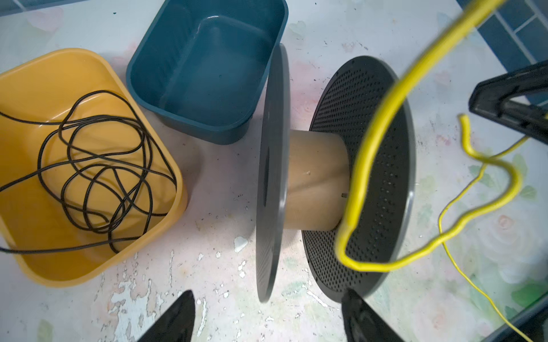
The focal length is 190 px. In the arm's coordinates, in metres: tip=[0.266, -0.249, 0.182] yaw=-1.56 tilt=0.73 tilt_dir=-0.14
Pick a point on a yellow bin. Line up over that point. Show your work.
Yellow bin: pixel (42, 87)
Going straight down, the gripper lands at: (247, 262)
Offset right in the picture ≈ -0.267 m
Offset up in the picture ≈ 0.208 m
Picture right, in the arm's axes = (cos(yaw), sin(yaw)) = (cos(-1.56), sin(-1.56)) = (0.011, -1.000)
Picture up, in the arm's axes = (-sin(yaw), cos(yaw)) = (1.000, 0.011)
Move = offset right · picture right + offset up · picture up = -0.267 · (0.011, -1.000) + 0.208 · (1.000, 0.011) = (0.205, 0.269) m
Goal = tip + move = (0.266, -0.249) + (0.205, 0.269) = (0.471, 0.020) m
Length of the move = √(0.205² + 0.269²) = 0.338 m
Lined up before the move (within 0.02 m)? 0.338 ≥ 0.02, so no
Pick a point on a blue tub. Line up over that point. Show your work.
Blue tub: pixel (197, 74)
Going straight down, the gripper lands at: (247, 262)
Offset right in the picture ≈ -0.089 m
Offset up in the picture ≈ 0.276 m
Picture right, in the arm's axes = (cos(yaw), sin(yaw)) = (cos(-1.56), sin(-1.56)) = (0.011, -1.000)
Picture up, in the arm's axes = (-sin(yaw), cos(yaw)) = (1.000, 0.011)
Move = offset right · picture right + offset up · picture up = -0.089 · (0.011, -1.000) + 0.276 · (1.000, 0.011) = (0.275, 0.092) m
Goal = tip + move = (0.266, -0.249) + (0.275, 0.092) = (0.541, -0.157) m
Length of the move = √(0.275² + 0.092²) = 0.290 m
Lined up before the move (within 0.02 m)? 0.290 ≥ 0.02, so no
